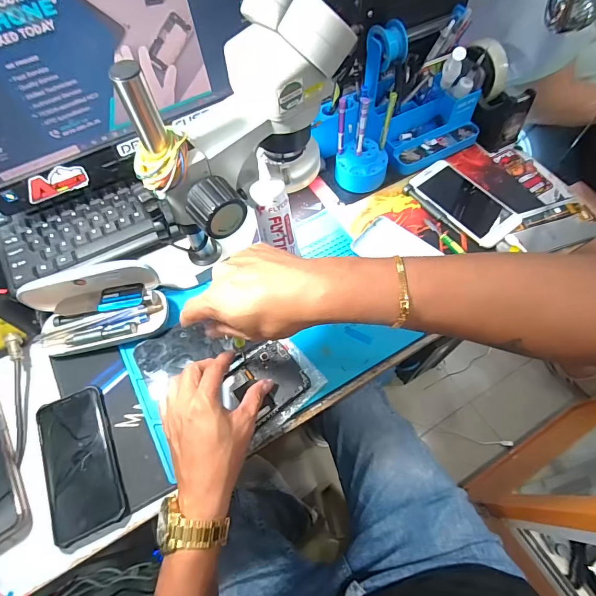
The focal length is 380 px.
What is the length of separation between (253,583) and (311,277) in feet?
1.484

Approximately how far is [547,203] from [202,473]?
0.575 m

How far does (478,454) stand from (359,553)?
29.96 inches

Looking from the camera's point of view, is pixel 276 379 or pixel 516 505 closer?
pixel 276 379

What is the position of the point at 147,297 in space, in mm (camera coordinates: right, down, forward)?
(-188, -1, 470)

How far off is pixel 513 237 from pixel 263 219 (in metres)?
0.347

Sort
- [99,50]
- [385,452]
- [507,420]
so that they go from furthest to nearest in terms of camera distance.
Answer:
[507,420] → [385,452] → [99,50]

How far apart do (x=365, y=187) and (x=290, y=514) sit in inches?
27.48

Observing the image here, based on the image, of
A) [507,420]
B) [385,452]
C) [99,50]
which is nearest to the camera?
[99,50]

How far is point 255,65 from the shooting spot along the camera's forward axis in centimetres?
36.7

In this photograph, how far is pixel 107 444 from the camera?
415mm

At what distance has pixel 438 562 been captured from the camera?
1.532ft

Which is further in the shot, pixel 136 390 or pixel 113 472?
pixel 136 390

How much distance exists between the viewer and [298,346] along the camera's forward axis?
1.523ft

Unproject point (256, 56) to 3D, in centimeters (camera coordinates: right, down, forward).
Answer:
(-4.0, -23.3, 36.4)

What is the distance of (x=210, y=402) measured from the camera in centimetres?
36.0

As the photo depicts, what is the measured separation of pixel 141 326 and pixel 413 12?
55.0 cm

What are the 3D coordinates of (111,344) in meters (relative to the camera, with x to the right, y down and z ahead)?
(-0.230, 0.057, 0.464)

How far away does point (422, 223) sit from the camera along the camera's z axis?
54.6 centimetres

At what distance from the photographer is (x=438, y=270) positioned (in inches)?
10.42

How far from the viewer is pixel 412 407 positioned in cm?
118.8

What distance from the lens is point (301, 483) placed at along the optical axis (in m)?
1.039

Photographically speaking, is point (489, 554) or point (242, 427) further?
point (489, 554)
